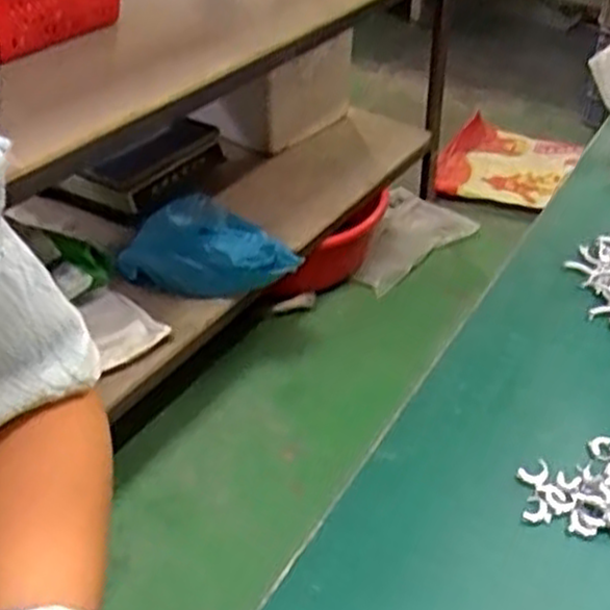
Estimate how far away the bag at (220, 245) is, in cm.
133.6
